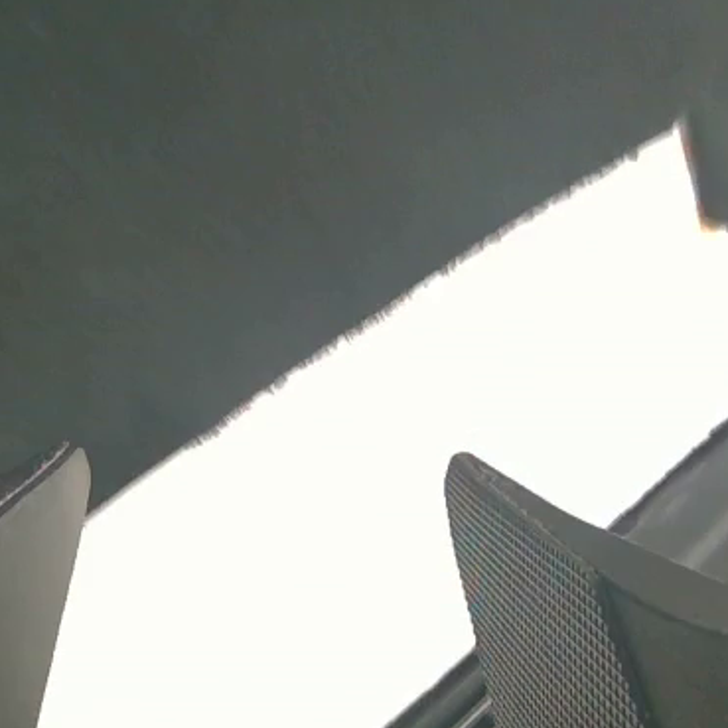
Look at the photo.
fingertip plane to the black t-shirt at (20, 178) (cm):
10.6
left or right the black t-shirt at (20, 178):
left
